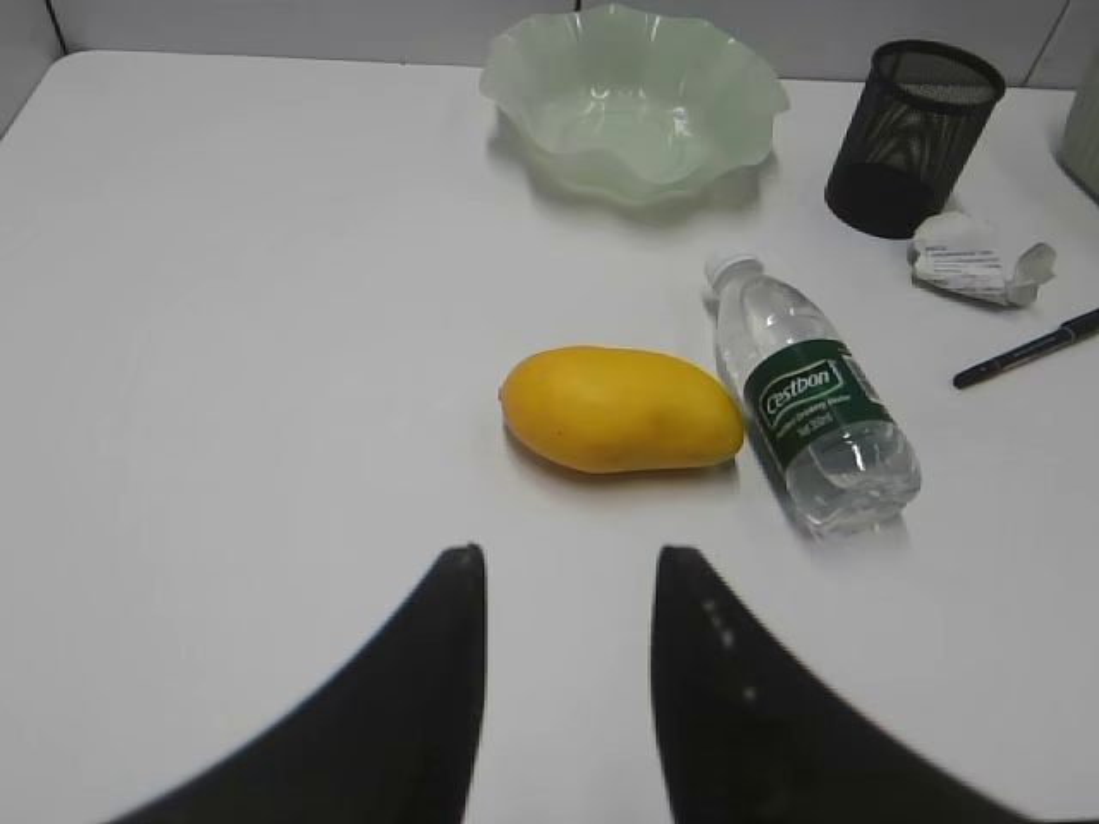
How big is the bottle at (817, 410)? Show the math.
True size ≈ 17.1 cm
Opposite edges: (733, 258), (878, 522)
Size in the image = sqrt((878 - 733)^2 + (522 - 258)^2) = 301 px
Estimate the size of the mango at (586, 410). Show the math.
True size ≈ 11.6 cm
Opposite edges: (503, 410), (737, 410)
Size in the image = 737 - 503 = 234 px
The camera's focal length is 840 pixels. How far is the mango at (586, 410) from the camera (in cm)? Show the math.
Distance from the camera = focal length * true size / size in the image = 840 * 11.6 / 234 = 41.6 cm
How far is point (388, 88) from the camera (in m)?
0.655
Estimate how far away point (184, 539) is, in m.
0.389
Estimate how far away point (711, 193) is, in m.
0.598
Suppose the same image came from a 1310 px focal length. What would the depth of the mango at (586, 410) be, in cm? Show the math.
Distance from the camera = focal length * true size / size in the image = 1310 * 11.6 / 234 = 64.9 cm
